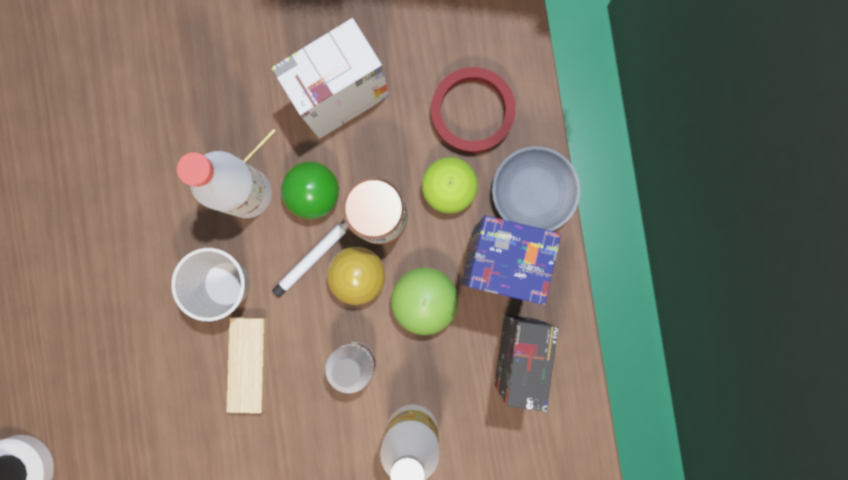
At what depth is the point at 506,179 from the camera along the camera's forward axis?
3.336 ft

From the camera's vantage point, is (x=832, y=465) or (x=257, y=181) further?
(x=832, y=465)

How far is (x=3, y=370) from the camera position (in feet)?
3.353

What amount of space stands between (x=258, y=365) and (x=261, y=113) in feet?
0.981

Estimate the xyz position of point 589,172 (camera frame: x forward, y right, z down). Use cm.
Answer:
(180.2, 34.6, -14.1)

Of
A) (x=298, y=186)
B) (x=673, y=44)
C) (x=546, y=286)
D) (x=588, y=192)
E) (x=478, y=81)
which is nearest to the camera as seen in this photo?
(x=546, y=286)

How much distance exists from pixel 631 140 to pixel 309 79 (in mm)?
1058

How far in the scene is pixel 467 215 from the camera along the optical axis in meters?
1.025

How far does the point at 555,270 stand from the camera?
40.23 inches

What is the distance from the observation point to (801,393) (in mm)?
1120

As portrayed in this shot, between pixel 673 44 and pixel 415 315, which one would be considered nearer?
pixel 415 315

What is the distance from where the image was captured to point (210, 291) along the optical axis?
3.346 ft

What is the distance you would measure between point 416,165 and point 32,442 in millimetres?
551

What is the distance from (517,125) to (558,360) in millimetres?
283

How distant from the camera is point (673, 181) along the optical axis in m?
1.536

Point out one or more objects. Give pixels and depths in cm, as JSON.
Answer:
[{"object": "ball", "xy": [310, 190], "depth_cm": 96.2}]

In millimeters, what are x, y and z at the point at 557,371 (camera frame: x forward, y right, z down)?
(1017, 158, 155)

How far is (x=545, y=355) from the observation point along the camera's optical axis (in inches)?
33.53
